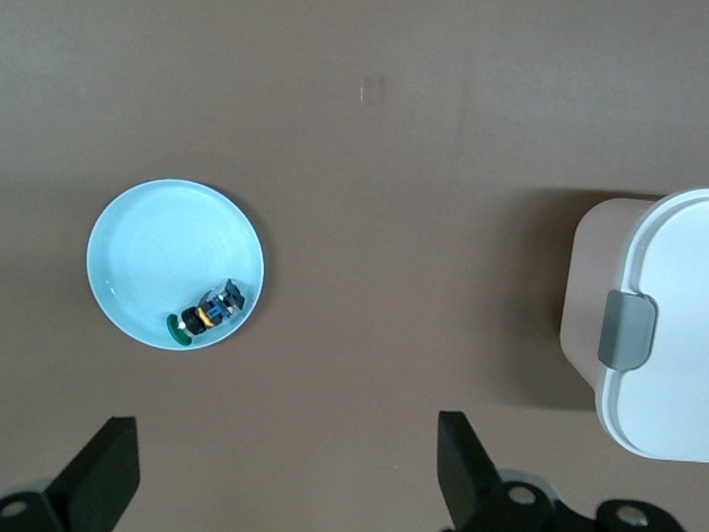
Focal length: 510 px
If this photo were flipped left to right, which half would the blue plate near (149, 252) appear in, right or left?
right

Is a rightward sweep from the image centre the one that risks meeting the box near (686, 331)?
yes

